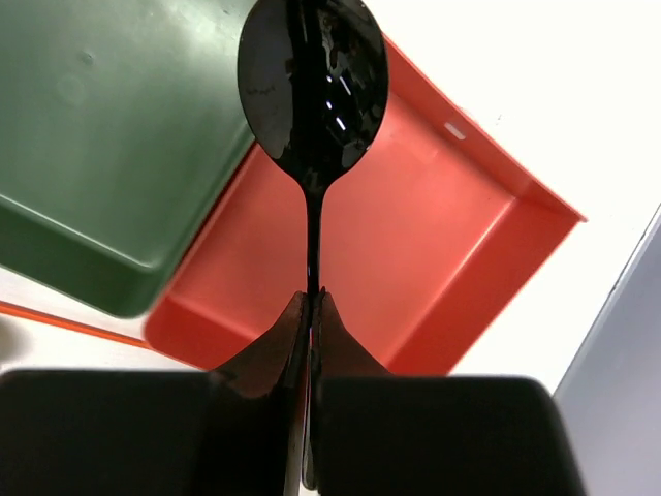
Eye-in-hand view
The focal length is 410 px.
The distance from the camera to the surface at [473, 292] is 28.6 centimeters.
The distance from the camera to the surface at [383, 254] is 29.1 centimeters.
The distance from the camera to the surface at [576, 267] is 33.5 centimeters.
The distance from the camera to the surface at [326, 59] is 10.5 centimeters.
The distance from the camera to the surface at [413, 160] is 27.1 centimeters.
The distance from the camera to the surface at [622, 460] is 36.3 centimeters.
